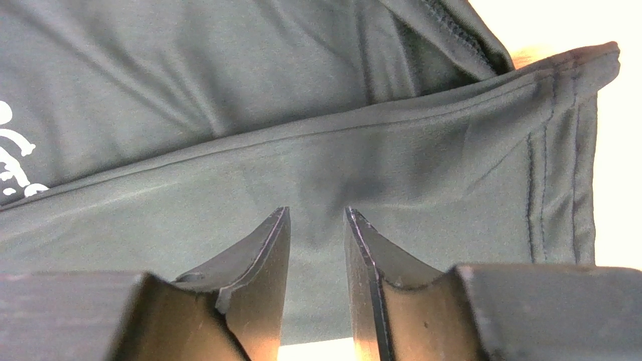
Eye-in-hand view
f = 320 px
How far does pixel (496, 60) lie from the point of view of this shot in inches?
5.5 inches
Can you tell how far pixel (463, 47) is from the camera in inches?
5.5 inches
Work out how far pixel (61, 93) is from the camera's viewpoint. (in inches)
6.7 inches
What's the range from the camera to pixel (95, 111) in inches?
6.7 inches
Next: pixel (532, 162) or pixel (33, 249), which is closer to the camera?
Pixel (532, 162)
